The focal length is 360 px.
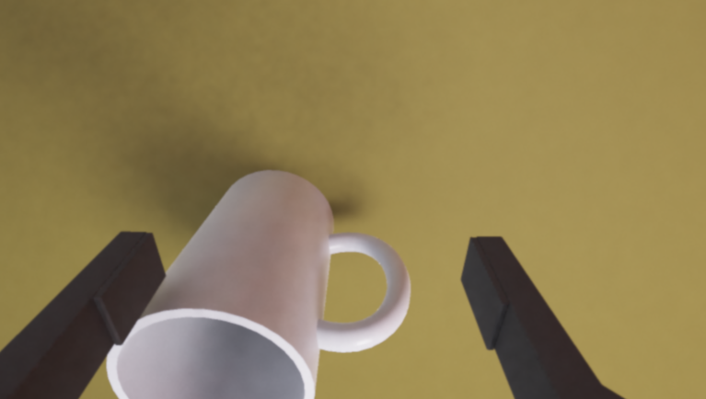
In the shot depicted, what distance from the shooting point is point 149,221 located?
21.3 centimetres

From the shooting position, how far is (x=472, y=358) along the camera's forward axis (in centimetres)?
26.1

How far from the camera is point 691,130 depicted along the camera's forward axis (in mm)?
185

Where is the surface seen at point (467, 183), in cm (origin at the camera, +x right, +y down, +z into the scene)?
(6.3, -0.9, 20.0)

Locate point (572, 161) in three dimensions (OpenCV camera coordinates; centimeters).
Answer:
(11.6, -2.0, 19.3)

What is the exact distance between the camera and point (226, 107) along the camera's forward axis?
0.182 meters

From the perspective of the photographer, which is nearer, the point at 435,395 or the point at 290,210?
the point at 290,210

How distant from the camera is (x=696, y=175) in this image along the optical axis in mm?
196

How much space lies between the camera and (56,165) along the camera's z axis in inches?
7.78

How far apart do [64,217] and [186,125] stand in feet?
0.331

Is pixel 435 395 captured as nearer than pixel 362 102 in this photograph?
No

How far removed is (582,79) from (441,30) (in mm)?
73

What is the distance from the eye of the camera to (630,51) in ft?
0.554

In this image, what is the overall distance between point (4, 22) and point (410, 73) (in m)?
0.192

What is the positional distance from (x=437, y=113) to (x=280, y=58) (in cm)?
8.2

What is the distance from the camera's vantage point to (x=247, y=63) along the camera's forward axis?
173 millimetres
